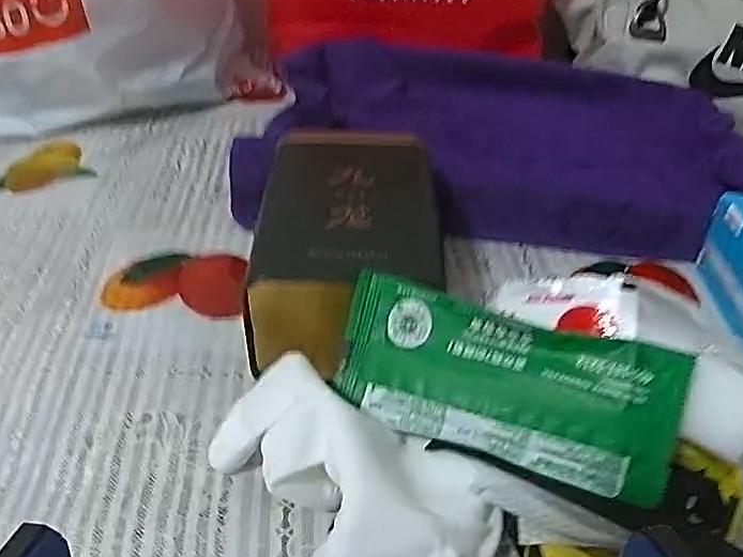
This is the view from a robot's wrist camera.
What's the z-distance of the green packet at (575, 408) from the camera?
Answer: 21.3 centimeters.
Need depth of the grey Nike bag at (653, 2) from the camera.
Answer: 46.2 centimeters.
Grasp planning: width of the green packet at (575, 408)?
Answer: 4.6 centimeters.
